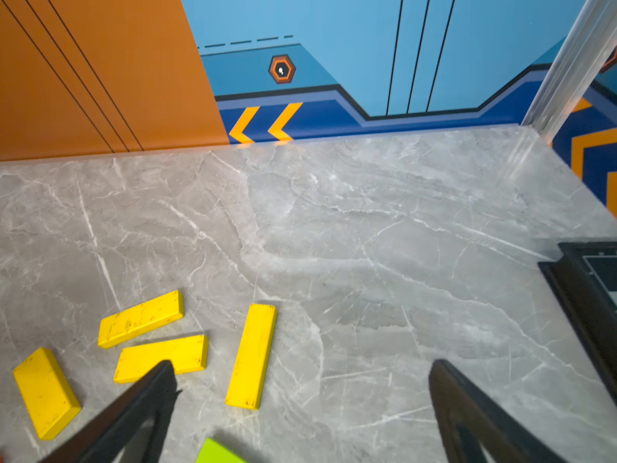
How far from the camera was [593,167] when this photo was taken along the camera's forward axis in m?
0.412

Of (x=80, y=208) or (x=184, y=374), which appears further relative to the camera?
(x=80, y=208)

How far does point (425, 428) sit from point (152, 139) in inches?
25.54

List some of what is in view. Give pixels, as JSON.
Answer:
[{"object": "green block", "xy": [215, 453]}]

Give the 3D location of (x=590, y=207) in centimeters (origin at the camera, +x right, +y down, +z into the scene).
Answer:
(37.5, -2.9, 35.3)

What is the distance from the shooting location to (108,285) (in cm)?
34.7

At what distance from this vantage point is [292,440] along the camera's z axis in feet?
0.764

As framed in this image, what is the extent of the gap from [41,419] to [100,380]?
0.049m

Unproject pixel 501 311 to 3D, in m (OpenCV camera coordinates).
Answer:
(0.205, 0.079, 0.283)

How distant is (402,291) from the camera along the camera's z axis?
305 millimetres

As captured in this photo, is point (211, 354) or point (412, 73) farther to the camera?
point (412, 73)

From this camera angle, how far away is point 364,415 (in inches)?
9.42

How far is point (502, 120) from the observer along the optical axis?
1.664ft

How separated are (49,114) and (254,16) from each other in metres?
0.476

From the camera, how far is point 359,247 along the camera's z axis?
0.347 m

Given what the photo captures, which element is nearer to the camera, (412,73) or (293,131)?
(412,73)

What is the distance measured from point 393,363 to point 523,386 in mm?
113

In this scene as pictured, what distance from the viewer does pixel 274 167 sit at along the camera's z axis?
1.520ft
